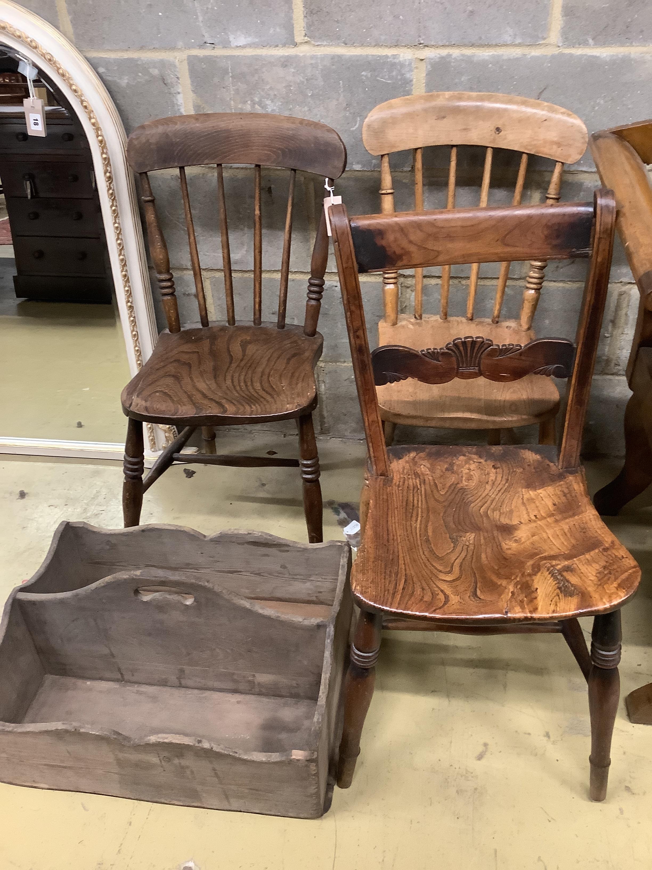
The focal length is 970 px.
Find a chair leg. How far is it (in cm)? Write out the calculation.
Position in the image: (602, 696)
Edge pixels: (597, 798), (608, 614)
Apparent size = √((608 − 597)² + (798 − 614)²) = 184 px
Physical size ≈ 29.4 cm
Depth = focal length × physical size / apparent size = 970 × 29.4 / 184 = 155.0 cm
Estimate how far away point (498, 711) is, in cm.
182.0
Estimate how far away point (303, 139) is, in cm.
202.2
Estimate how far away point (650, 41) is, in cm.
196.6
